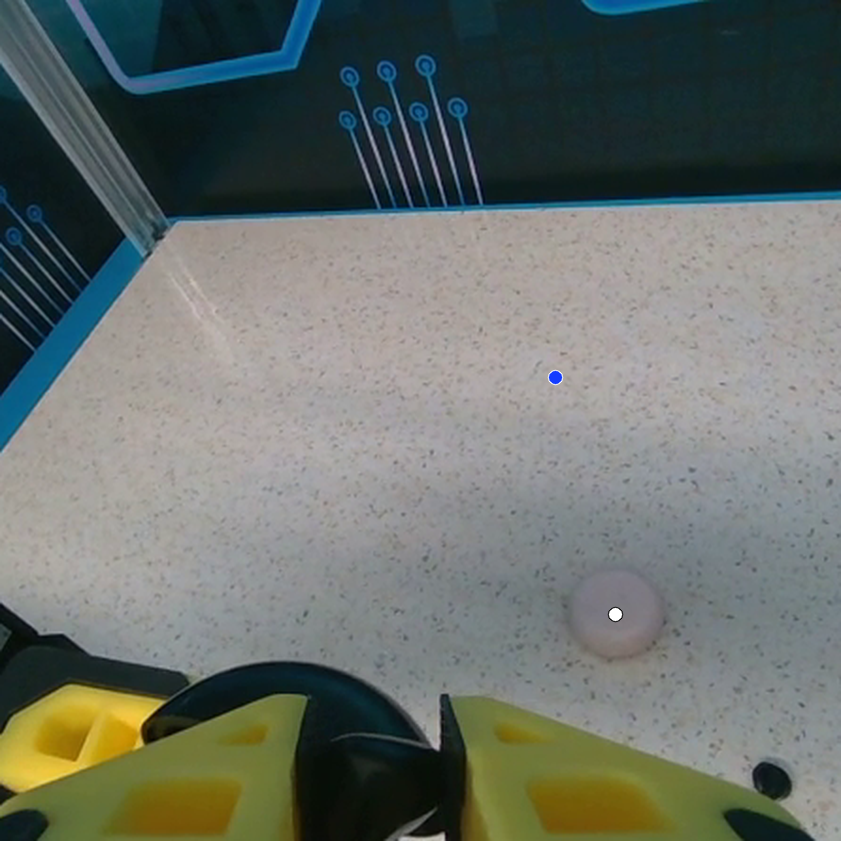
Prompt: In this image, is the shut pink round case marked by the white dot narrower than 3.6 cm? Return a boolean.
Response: false

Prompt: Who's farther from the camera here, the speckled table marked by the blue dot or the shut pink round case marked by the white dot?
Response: the speckled table

